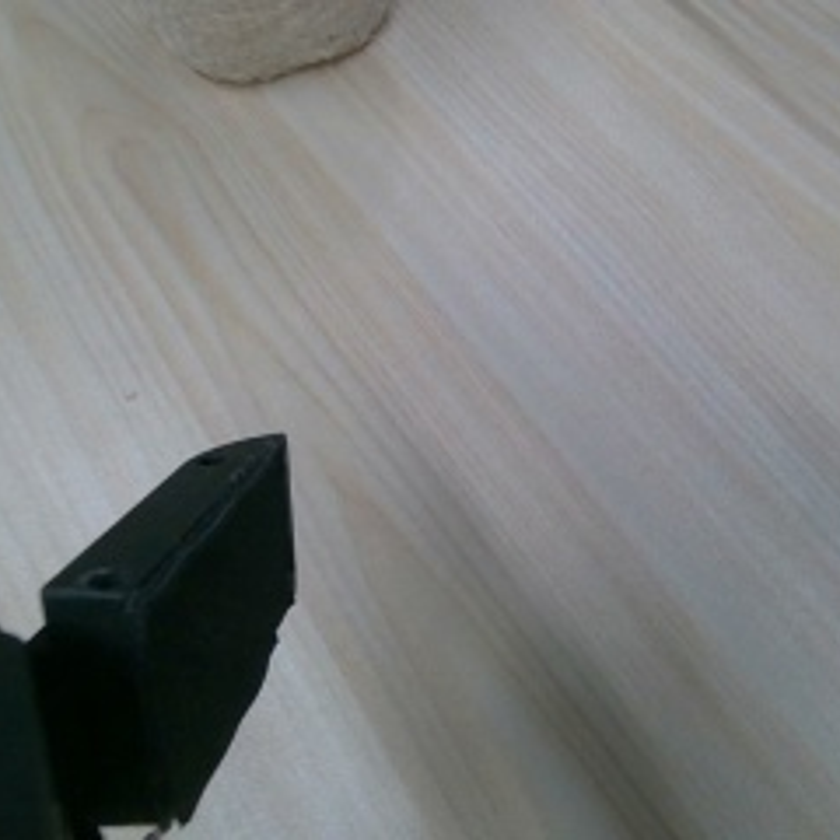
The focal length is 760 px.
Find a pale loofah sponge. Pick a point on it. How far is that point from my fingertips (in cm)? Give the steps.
Where the fingertips would meet: pixel (566, 464), depth ~ 11.2 cm
Pale loofah sponge: pixel (243, 40), depth ~ 18.0 cm
Ahead = object depth - fingertip depth = 18.0 - 11.2 = 6.8 cm
Right of the fingertips ~ -7.1 cm
Down from the fingertips ~ -9.7 cm
Straight-line distance = sqrt(ahead**2 + right**2 + down**2) = sqrt(6.8**2 + (-7.1)**2 + (-9.7)**2) = 13.8 cm
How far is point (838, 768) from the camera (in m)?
0.134
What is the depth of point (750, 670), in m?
0.140
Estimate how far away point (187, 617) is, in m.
0.069
